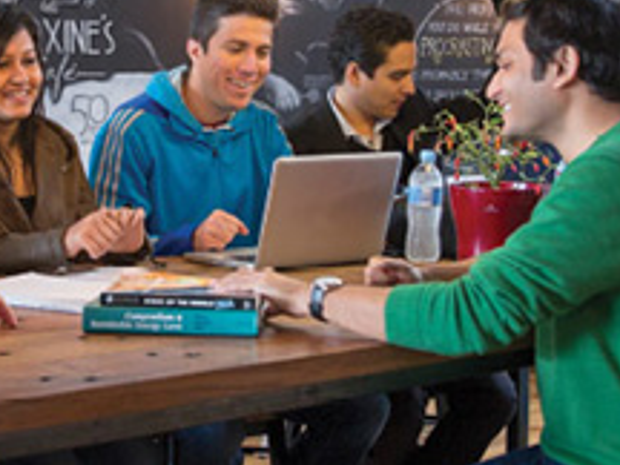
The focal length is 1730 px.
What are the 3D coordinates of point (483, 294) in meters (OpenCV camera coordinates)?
(0.22, 0.08, 2.20)

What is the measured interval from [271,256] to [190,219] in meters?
0.87

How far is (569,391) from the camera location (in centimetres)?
229

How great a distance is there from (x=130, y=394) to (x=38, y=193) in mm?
1575

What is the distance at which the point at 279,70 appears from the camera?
6.82 metres

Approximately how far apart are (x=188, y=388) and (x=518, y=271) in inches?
18.3

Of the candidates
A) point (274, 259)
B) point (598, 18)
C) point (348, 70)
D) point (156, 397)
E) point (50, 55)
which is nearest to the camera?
point (156, 397)

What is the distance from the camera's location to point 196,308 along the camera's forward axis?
7.57 feet

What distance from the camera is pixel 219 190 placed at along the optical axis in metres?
3.90

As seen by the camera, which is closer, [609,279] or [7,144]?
[609,279]

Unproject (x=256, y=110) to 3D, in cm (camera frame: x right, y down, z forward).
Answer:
(-13, -29, 408)

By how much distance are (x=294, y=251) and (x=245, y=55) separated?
92 cm

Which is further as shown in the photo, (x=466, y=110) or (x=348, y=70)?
(x=466, y=110)

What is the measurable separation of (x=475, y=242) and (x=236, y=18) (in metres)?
1.04

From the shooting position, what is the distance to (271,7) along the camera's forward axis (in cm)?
397

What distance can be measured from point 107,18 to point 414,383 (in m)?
4.23

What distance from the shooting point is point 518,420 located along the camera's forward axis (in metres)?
3.63

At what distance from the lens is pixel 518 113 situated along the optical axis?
245 cm

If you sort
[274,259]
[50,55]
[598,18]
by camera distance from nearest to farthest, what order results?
1. [598,18]
2. [274,259]
3. [50,55]

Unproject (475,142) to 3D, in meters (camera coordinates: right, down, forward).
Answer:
(0.29, -0.16, 3.02)

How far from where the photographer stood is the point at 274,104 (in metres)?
6.81

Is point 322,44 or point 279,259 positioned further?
point 322,44

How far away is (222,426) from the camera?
9.87 ft
